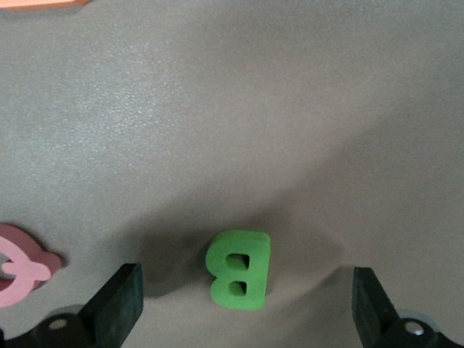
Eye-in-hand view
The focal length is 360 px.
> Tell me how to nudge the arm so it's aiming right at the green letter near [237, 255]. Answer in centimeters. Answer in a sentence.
Depth aside, aligning with the green letter near [237, 255] needs a move of 0.3 centimeters left and 2.0 centimeters up.
